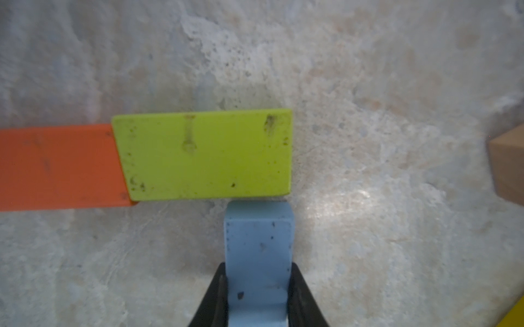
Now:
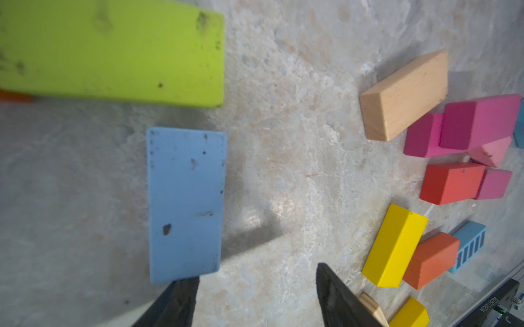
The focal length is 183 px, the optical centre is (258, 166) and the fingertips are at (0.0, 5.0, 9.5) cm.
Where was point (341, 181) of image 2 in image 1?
[444, 248]
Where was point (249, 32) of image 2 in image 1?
[321, 100]
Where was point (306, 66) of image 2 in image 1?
[397, 120]
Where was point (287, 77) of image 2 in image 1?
[369, 137]
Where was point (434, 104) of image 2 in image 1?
out of view
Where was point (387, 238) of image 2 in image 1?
out of view
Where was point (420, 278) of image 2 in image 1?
out of view
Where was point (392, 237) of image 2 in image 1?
out of view
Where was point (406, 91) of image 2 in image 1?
out of view
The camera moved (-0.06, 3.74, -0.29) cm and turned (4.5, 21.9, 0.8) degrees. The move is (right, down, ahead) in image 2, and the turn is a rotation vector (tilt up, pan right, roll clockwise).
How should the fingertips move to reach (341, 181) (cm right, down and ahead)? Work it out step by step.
Match in image 1: (444, 248)
Lens distortion: small
With the camera's turn undone = (444, 248) rotated by (-4.5, -21.9, -0.8) degrees = (342, 242)
Parallax in y = 242 - 181 = 61 px
Pixels from centre = 242 - 166 = 76 px
Depth = (focal length · move down - pixels from centre · move ahead) / parallax = (183 · 3.74 - 76 · (-0.29)) / 61 = (684.42 - (-22.04)) / 61 = 706.46 / 61 = 11.6 cm
Right of the camera = (x - centre x) · depth / focal length = (341 - 258) · 11.6 / 183 = 5.3 cm
Down from the camera = (y - centre y) · depth / focal length = (181 - 166) · 11.6 / 183 = 1.0 cm
Offset = (right, down, depth) - fingertips = (5.3, 1.0, 11.6) - (0.0, 5.0, 9.5) = (5.3, -4.0, 2.1) cm
If I closed now, would that point be between the fingertips? no
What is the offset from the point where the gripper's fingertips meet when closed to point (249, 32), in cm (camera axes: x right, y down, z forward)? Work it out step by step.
Match in image 1: (321, 100)
Lens distortion: small
With the camera's turn undone = (321, 100) rotated by (-4.5, -21.9, -0.8) degrees = (247, 119)
Parallax in y = 119 - 32 = 87 px
Pixels from centre = 119 - 166 = -47 px
Depth = (focal length · move down - pixels from centre · move ahead) / parallax = (183 · 3.74 - (-47) · (-0.29)) / 87 = (684.42 - 13.63) / 87 = 670.79 / 87 = 7.7 cm
Right of the camera ≈ -0.4 cm
Down from the camera ≈ -5.3 cm
Offset = (right, down, depth) - fingertips = (-0.4, -5.3, 7.7) - (0.0, 5.0, 9.5) = (-0.4, -10.3, -1.8) cm
If I closed now, would that point be between the fingertips? no
